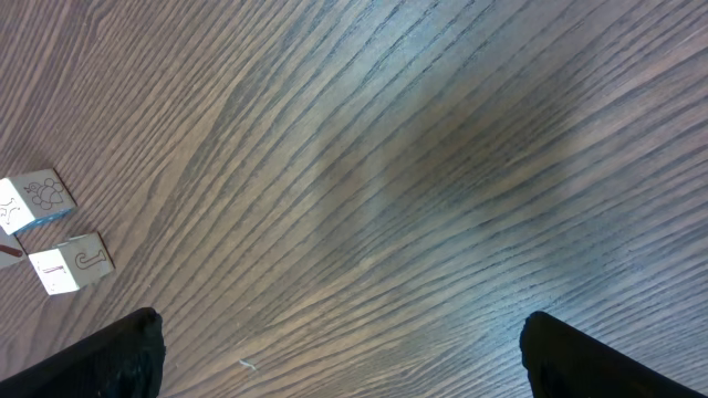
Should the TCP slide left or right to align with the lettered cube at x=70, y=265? left
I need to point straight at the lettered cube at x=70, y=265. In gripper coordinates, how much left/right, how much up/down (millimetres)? 184 to the left; 66 down
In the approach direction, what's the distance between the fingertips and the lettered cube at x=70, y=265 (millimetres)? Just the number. 120
